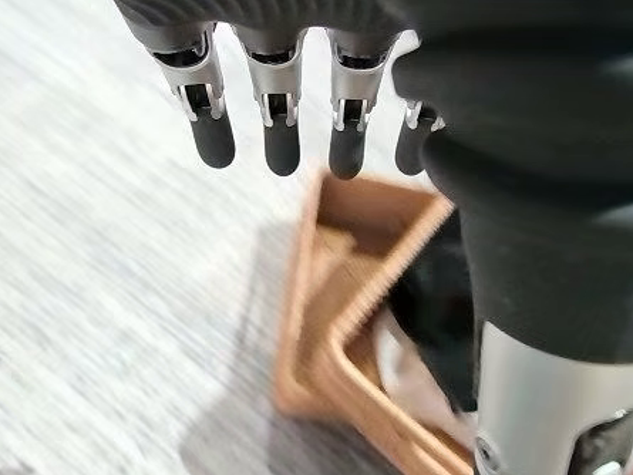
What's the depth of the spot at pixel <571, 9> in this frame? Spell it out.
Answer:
two inches
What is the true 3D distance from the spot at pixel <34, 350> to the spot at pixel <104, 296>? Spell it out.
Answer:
four inches
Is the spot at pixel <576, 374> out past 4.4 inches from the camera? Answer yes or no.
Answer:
no
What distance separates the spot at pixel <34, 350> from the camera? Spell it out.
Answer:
nineteen inches
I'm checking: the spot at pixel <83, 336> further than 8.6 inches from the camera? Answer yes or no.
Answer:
yes
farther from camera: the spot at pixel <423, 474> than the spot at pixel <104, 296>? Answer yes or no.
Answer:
no
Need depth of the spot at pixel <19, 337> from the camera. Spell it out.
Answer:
nineteen inches
